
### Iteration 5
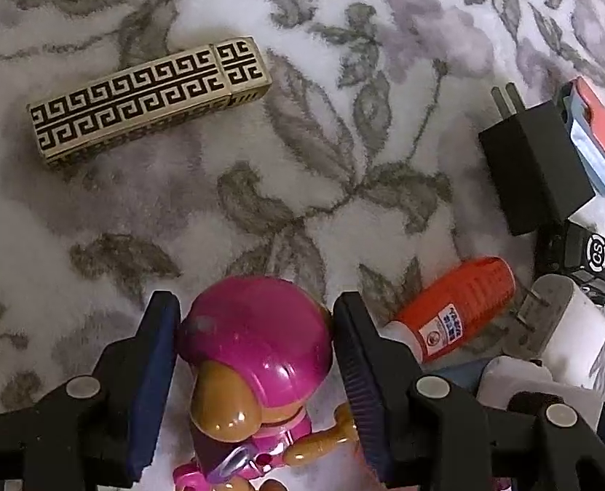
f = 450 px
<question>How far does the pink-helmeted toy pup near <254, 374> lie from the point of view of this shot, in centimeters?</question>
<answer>10.2</answer>
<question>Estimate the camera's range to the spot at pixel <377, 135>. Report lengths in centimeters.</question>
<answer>17.3</answer>
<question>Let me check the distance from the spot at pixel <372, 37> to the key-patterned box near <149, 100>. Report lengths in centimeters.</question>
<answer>10.3</answer>

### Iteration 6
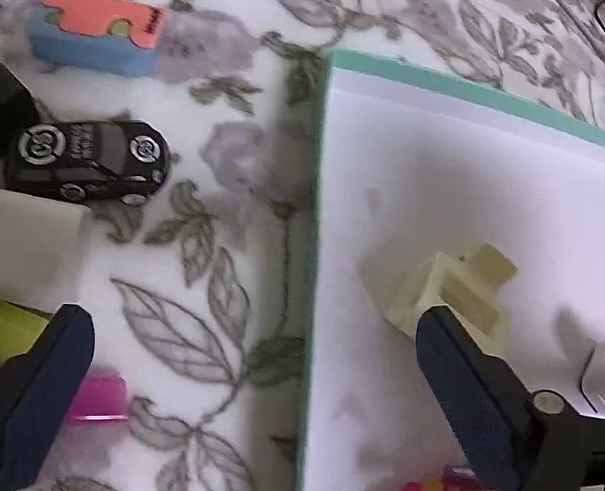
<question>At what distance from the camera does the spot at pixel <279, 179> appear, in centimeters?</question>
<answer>20.6</answer>

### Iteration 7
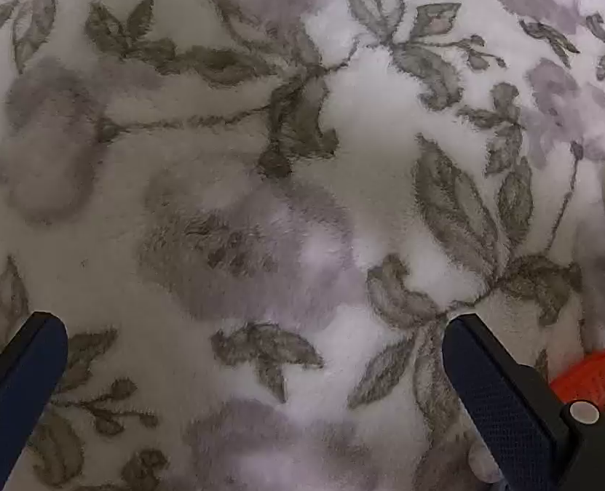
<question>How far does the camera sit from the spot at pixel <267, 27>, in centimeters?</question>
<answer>15.9</answer>
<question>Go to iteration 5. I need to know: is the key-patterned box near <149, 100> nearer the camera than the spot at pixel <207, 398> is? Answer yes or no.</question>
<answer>no</answer>

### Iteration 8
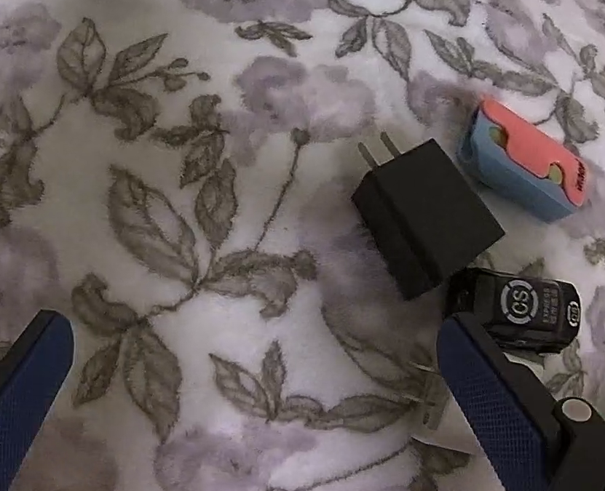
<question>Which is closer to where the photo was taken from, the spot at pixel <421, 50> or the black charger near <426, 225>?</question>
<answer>black charger near <426, 225></answer>
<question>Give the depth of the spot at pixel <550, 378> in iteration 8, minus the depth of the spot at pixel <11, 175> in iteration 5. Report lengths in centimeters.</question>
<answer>6.4</answer>

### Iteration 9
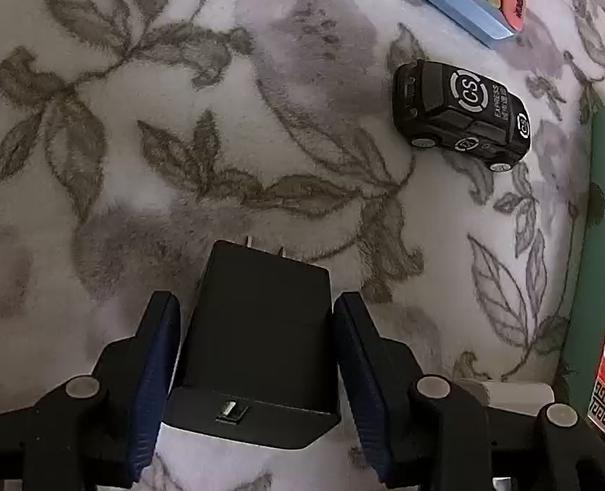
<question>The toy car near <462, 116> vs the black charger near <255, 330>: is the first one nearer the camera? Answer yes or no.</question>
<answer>no</answer>
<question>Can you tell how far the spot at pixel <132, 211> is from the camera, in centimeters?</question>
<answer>14.0</answer>
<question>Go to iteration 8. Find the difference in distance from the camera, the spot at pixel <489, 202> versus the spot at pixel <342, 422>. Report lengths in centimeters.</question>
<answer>3.6</answer>
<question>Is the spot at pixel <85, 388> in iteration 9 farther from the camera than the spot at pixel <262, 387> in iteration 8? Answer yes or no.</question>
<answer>no</answer>
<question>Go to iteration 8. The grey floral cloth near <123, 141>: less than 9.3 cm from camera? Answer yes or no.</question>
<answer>no</answer>
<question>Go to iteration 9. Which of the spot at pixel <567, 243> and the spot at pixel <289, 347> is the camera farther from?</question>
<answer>spot at pixel <567, 243></answer>
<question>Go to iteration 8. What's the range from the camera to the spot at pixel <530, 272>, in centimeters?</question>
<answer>19.9</answer>
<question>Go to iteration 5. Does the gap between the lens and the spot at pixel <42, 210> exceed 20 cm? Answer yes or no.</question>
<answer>no</answer>
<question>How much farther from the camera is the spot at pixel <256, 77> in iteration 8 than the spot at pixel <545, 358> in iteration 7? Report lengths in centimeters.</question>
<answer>4.2</answer>
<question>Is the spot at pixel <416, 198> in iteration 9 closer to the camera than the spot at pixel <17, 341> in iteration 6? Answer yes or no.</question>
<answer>no</answer>
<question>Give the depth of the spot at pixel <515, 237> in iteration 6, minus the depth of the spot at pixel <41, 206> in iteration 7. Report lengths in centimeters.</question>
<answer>9.9</answer>
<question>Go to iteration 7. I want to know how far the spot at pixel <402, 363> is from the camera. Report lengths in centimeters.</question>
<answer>14.8</answer>
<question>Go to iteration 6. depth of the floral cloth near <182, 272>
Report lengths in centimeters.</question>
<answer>18.3</answer>
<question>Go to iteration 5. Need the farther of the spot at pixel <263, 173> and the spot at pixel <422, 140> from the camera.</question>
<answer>spot at pixel <422, 140></answer>
